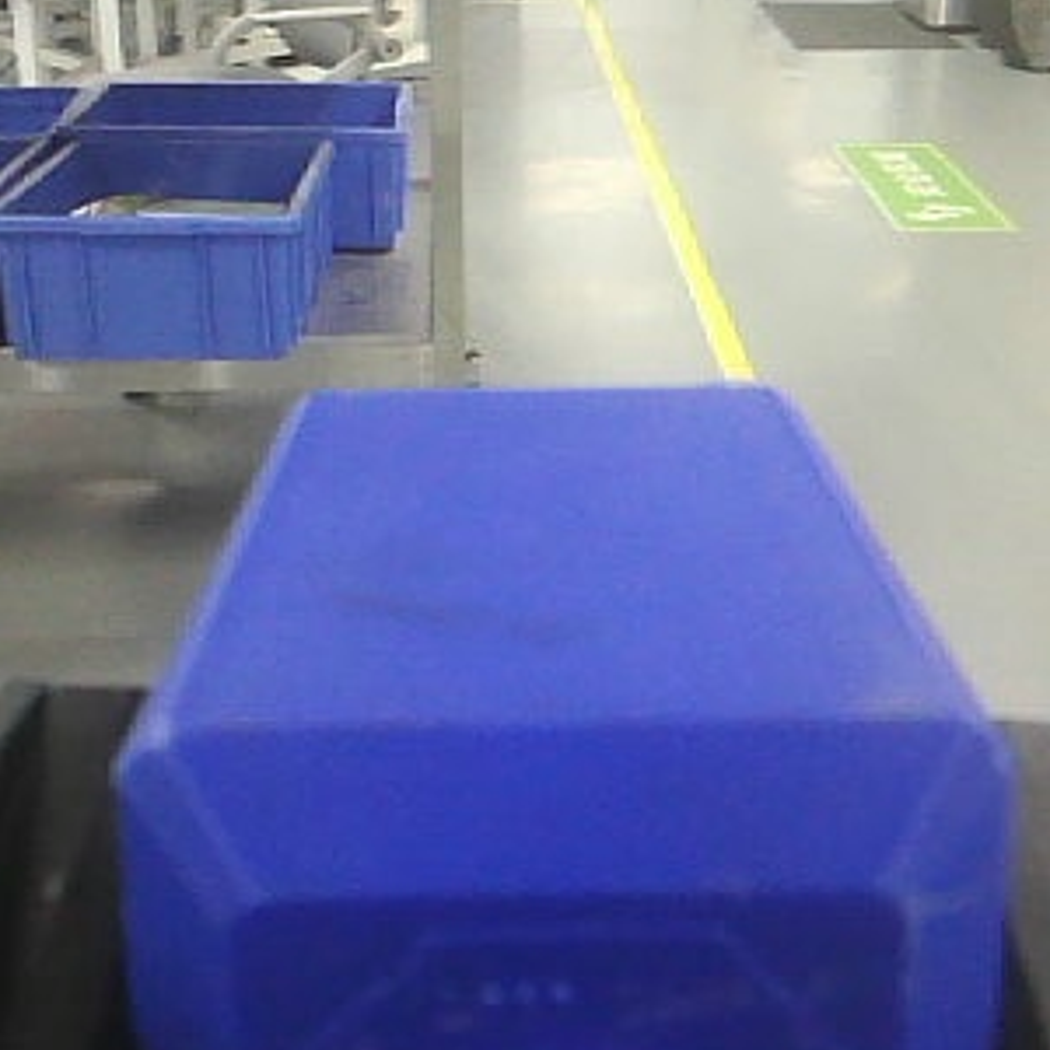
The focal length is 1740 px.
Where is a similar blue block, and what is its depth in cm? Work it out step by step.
Location: (568, 792)
Opposite edges: (127, 878), (1002, 878)
Apparent size = 1002 − 127 = 875 px
Real size ≈ 4.1 cm
Distance from the camera = focal length × real size ÷ apparent size = 1740 × 4.1 ÷ 875 = 8.2 cm
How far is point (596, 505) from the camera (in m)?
0.110
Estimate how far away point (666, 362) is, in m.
2.978
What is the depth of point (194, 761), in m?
0.080
